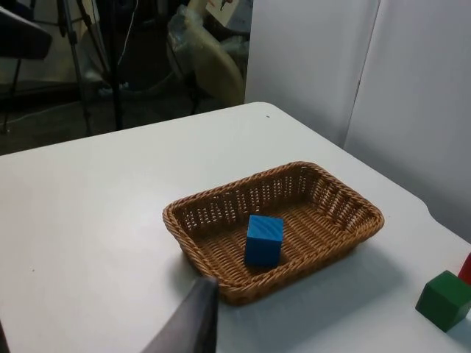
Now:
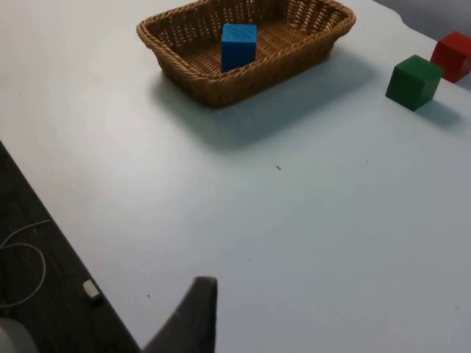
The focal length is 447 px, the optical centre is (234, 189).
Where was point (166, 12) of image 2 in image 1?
[194, 196]
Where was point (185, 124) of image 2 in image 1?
hidden
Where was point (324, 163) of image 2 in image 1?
out of view
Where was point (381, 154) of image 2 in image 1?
out of view
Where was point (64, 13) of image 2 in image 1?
[94, 173]
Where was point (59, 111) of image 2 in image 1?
[70, 295]
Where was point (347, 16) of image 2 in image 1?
[375, 217]
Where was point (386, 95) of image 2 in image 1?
[416, 308]
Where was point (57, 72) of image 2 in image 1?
[76, 244]
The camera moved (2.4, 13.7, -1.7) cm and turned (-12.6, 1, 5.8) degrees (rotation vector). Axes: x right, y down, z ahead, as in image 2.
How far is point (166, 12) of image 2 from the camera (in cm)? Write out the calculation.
Match in image 1: (194, 196)
Lens distortion: small
Corrected for the turn = (194, 196) rotated by (12.6, -1, -5.8) degrees = (181, 101)
Parallax in y = 101 - 12 = 89 px
Pixels from centre = 101 - 189 = -88 px
Depth = (focal length * move down - pixels from centre * move ahead) / parallax = (447 * 13.7 - (-88) * (-1.7)) / 89 = (6123.9 - 149.6) / 89 = 5974.3 / 89 = 67.1 cm
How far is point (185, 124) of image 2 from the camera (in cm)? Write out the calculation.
Match in image 1: hidden, so can't triangulate
Depth ~ 61.0 cm
